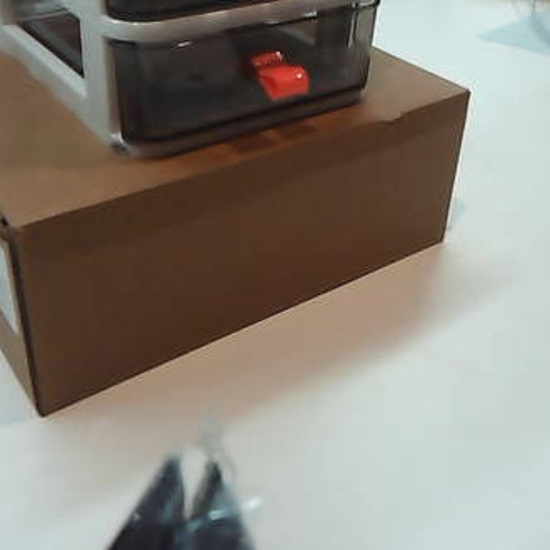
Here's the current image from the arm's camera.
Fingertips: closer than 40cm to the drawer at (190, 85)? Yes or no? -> Yes.
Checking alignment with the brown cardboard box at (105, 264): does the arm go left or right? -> Left.
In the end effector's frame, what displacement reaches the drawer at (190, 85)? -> Left by 2.2cm, down by 3.0cm, forward by 21.5cm.
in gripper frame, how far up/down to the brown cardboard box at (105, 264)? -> Down by 8.7cm.
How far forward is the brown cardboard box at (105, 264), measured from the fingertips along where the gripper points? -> Approximately 17.4cm.
